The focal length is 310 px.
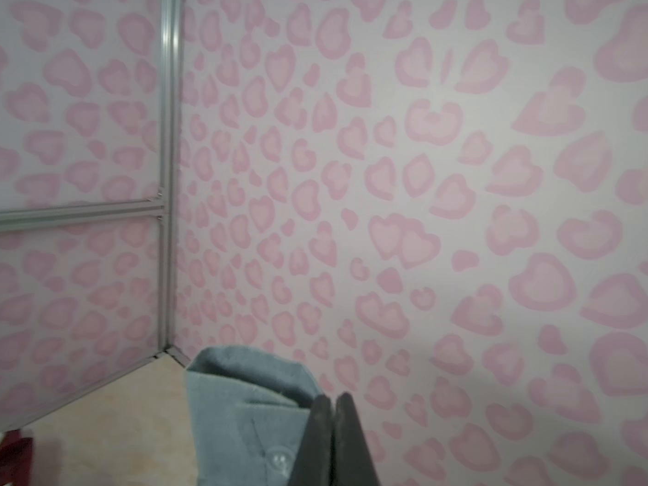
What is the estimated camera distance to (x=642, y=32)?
0.311m

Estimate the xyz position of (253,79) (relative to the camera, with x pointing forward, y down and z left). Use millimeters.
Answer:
(604, -301, 138)

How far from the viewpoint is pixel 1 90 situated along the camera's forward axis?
520 millimetres

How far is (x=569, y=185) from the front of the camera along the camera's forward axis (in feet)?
1.195

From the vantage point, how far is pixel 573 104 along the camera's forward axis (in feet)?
1.151

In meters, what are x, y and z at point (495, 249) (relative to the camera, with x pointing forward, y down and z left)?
(0.420, 0.008, -0.237)

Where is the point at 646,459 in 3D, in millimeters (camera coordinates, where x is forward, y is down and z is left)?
(360, 239, -382)

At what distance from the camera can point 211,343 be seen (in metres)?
0.819

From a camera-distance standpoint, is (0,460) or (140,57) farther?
(140,57)

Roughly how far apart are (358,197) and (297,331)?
0.964 ft

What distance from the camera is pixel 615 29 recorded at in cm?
32.2

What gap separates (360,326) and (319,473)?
1.663 feet

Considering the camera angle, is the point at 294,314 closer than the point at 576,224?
No

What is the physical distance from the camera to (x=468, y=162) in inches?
16.63

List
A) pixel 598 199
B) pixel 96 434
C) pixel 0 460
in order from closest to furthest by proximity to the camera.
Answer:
1. pixel 598 199
2. pixel 0 460
3. pixel 96 434

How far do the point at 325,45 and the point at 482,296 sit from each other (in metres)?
0.449

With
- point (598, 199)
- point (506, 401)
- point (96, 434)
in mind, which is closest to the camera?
point (598, 199)

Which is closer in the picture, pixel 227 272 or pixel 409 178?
pixel 409 178

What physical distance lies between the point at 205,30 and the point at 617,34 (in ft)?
2.248

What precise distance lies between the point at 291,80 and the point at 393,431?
0.618m

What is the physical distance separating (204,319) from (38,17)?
2.112 ft

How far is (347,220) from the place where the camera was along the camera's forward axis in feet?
1.776

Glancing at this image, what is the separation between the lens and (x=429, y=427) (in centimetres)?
51.2
